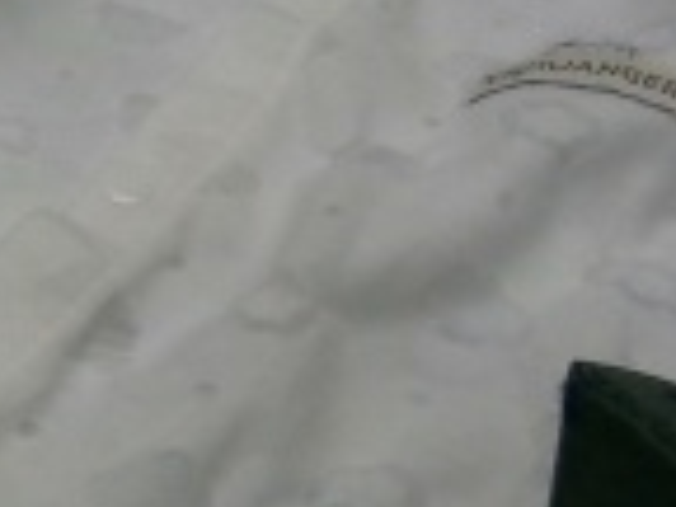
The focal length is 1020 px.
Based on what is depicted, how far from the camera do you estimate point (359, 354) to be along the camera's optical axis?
0.543 ft

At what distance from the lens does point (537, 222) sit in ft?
0.617

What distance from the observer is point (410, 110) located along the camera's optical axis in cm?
21.0

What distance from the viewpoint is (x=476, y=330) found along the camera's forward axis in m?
0.174

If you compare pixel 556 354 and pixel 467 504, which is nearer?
pixel 467 504

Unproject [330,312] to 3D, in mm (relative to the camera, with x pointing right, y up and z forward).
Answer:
(-2, -10, 168)

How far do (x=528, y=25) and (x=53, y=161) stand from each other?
0.357 feet

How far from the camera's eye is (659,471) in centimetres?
8.9

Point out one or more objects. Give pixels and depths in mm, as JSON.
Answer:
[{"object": "small label", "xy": [579, 82], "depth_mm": 206}]

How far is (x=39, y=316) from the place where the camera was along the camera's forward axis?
158mm

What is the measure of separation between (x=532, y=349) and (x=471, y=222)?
0.024 meters

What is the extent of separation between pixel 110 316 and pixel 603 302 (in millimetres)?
82

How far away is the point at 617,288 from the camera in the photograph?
0.185 meters

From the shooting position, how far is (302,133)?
19.8 centimetres

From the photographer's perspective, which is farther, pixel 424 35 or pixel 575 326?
pixel 424 35

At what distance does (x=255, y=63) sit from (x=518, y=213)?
6.1 cm

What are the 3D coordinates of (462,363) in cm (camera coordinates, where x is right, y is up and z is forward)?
(1.9, -1.8, 16.9)

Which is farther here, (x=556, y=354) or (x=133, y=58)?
(x=133, y=58)
